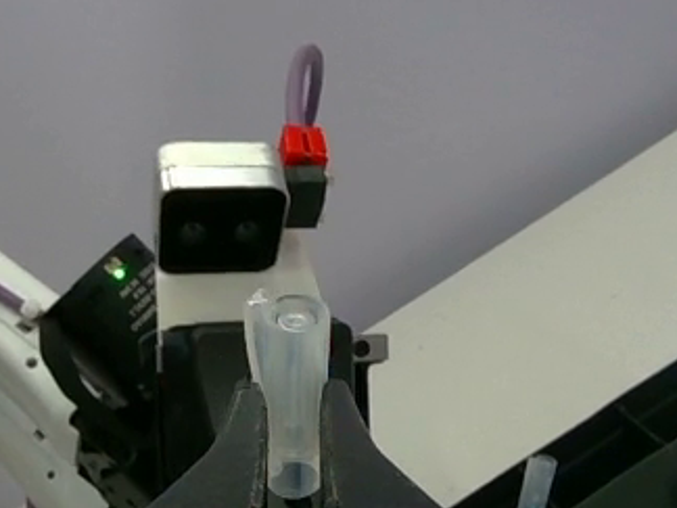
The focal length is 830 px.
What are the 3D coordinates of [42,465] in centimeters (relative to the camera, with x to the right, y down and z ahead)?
(-18.7, 13.3, 50.7)

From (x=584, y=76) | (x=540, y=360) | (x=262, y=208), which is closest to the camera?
(x=262, y=208)

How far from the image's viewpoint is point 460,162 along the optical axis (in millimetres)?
889

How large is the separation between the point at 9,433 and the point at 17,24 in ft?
1.24

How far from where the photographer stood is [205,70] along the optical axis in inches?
30.32

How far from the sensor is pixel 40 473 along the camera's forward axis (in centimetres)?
50.9

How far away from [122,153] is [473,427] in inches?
15.90

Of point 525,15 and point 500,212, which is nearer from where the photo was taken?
point 525,15

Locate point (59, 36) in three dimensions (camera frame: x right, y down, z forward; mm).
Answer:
(-246, -191, 718)

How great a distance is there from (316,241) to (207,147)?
23.53 inches

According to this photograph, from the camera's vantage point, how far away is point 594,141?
3.065ft

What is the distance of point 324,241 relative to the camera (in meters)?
0.87

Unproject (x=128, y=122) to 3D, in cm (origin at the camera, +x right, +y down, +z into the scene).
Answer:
(-19.6, -12.2, 76.2)

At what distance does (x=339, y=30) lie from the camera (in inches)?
31.48

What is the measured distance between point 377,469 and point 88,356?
10.18 inches

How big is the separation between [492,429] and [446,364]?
107mm

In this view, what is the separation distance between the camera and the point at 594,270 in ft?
2.54

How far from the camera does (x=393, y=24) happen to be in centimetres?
81.6

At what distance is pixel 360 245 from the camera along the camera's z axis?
88.1 centimetres

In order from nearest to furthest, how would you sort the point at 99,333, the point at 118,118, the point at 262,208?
the point at 262,208, the point at 99,333, the point at 118,118

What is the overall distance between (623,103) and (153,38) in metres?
0.52

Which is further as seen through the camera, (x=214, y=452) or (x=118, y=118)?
(x=118, y=118)

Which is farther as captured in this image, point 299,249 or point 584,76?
point 584,76
